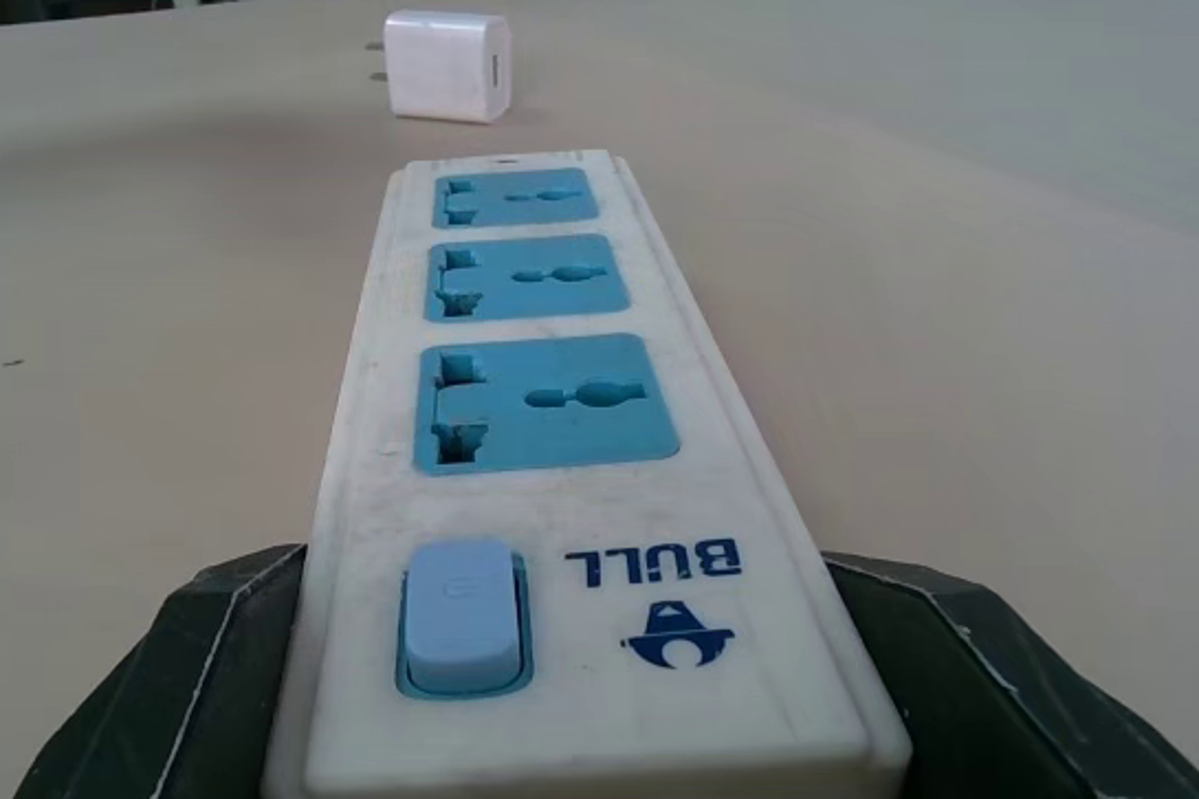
Q: In this picture, how far from the camera is the white charger at (447, 67)? Report lengths in inches.
A: Around 13.3 inches
Q: is the white charger at (447, 67) thinner than 2.8 inches across
Reply YES or NO.
A: YES
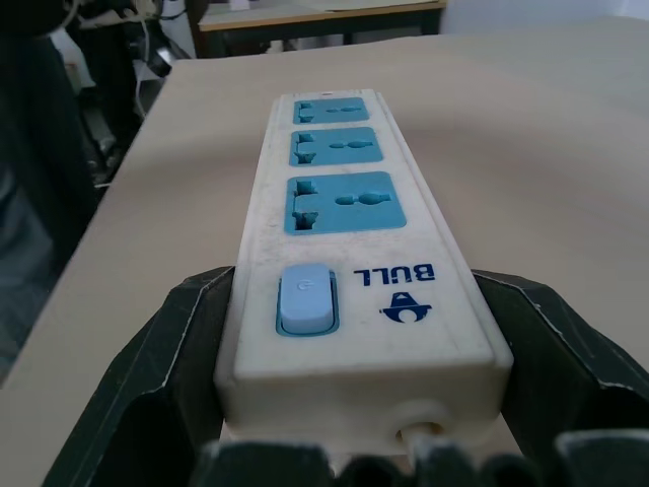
Q: In this picture, how far from the camera is the strip at (351, 265)? Report lengths in inches.
A: Around 3.7 inches
Q: is the strip at (351, 265) thinner than 4.3 inches across
Reply YES or NO.
A: YES
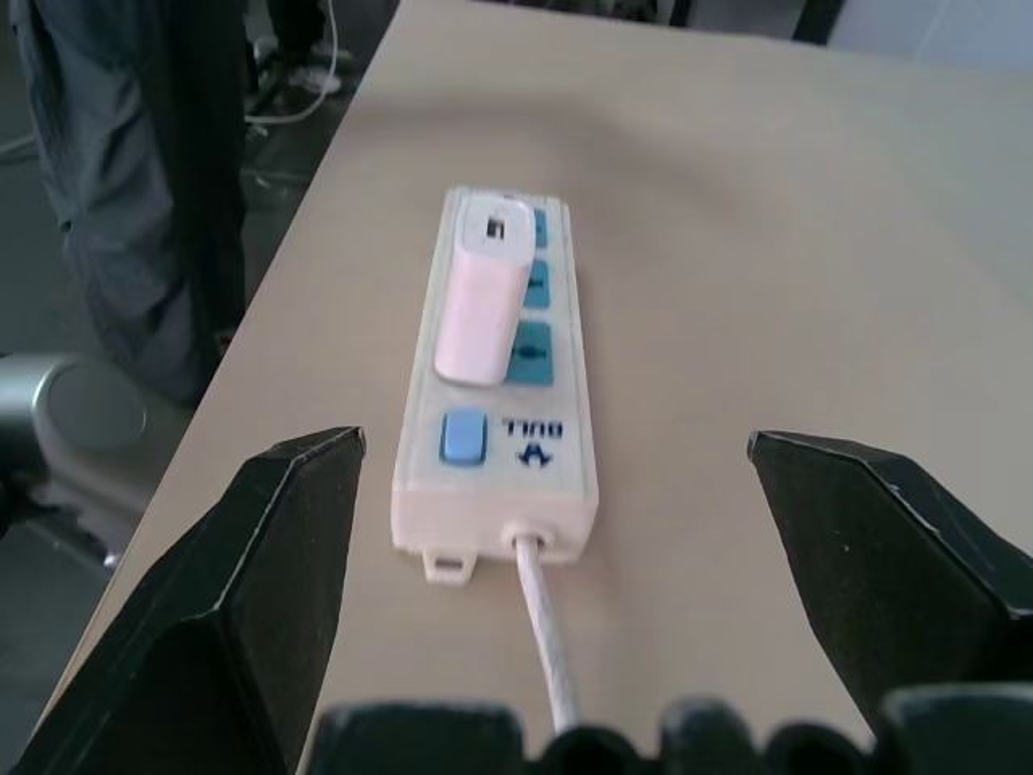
Q: In this picture, how far from the camera is the switch at (465, 438)? Report lengths in inches.
A: Around 7.1 inches
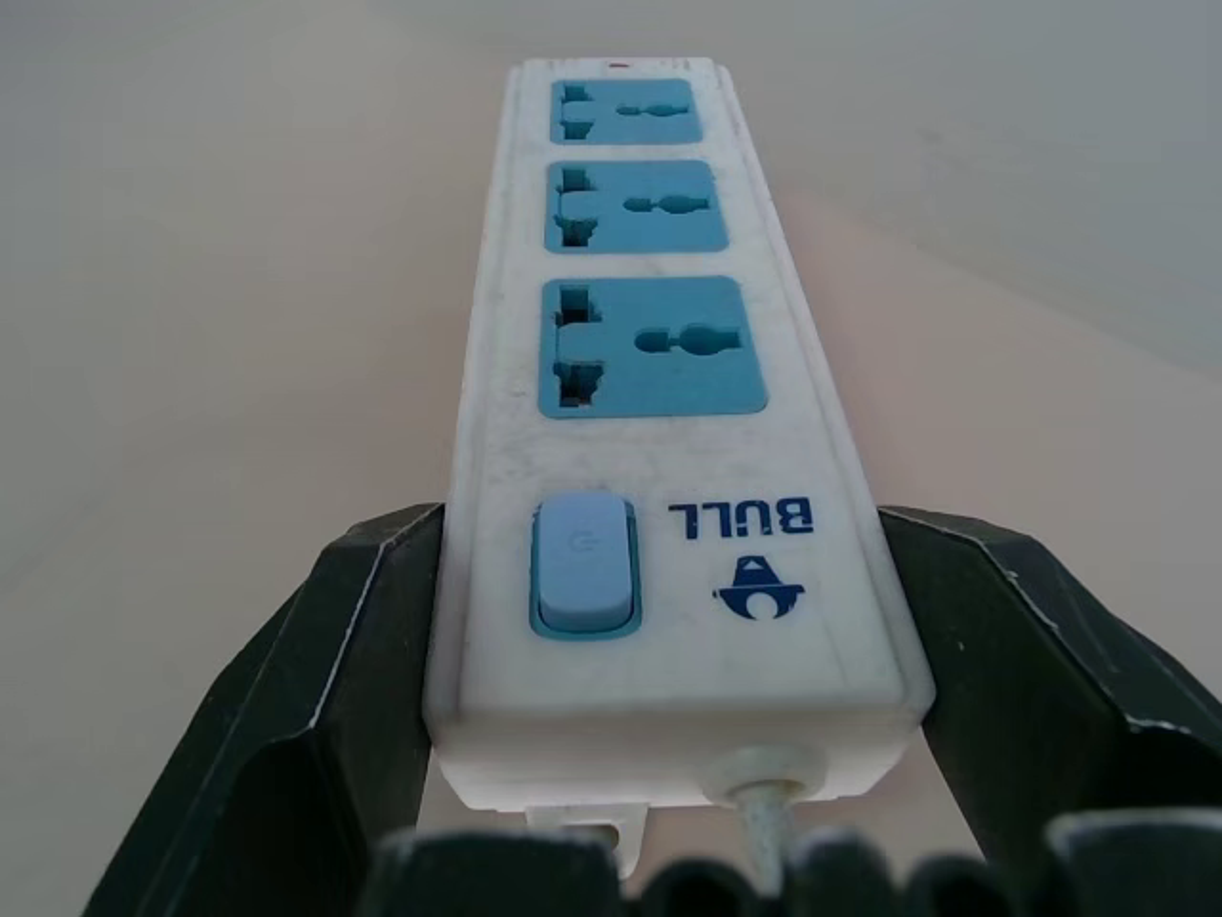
Q: In this picture, how far from the camera is the blue switch at (583, 562)? Report lengths in inches.
A: Around 3.3 inches
